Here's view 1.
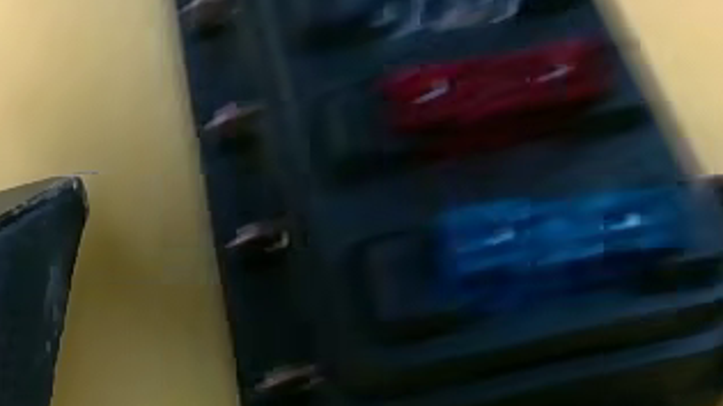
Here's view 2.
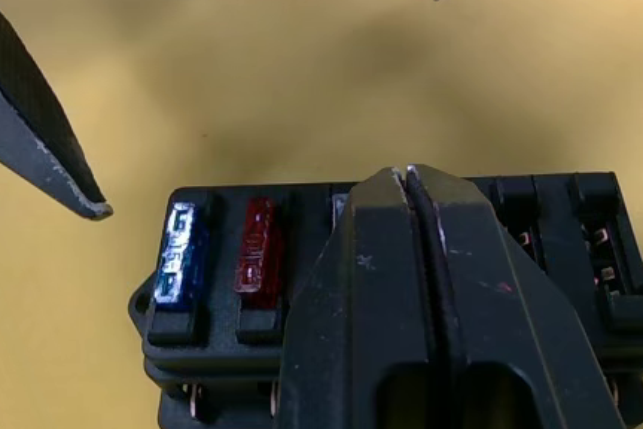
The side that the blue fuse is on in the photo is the left.
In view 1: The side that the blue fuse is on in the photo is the right.
